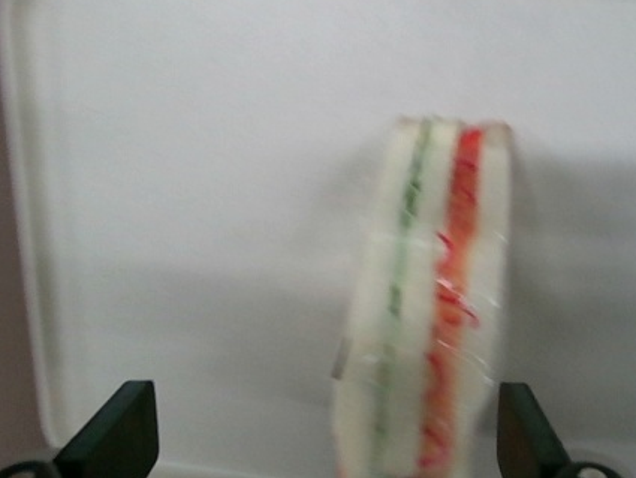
Operator: Do you see a sandwich anywhere? Answer yes or no.
Robot: yes
Operator: Would the spot at (549, 297) be farther from the viewpoint than the spot at (307, 409)? Answer yes or no.
Robot: no
Operator: Is it more than 400 millimeters from the camera to the spot at (292, 101)? Answer yes or no.
Robot: no
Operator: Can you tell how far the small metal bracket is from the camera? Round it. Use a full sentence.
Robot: No small metal bracket in view, so I can't say.
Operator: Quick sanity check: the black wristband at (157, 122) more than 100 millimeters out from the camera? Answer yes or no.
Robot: I can't answer that: there isn't a black wristband in the photo.
Operator: Give a pixel on the cream tray, and its distance along the optical axis in millimeters.
Robot: (192, 137), 266 millimeters
